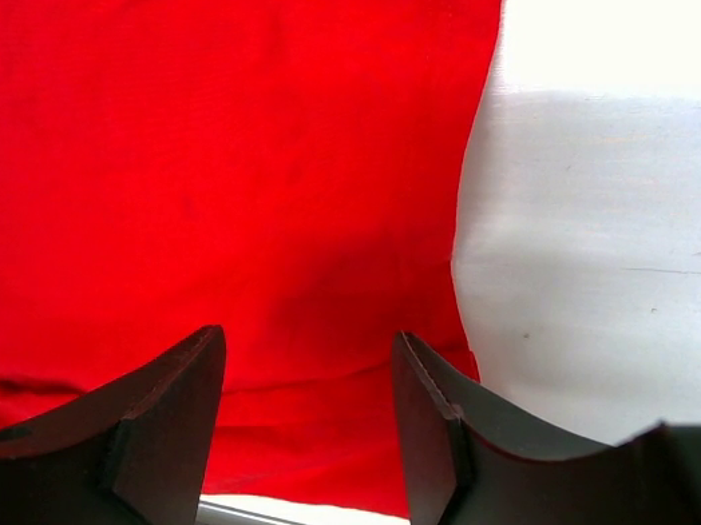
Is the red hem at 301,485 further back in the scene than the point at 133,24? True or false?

true

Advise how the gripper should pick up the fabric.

Pinch a fold or edge gently

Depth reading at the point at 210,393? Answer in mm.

134 millimetres

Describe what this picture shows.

A bright red cloth lies on a white surface, with two dark gripper fingers reaching in from the bottom of the view.

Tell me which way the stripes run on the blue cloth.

The cloth is plain red, not blue, and has no stripes.

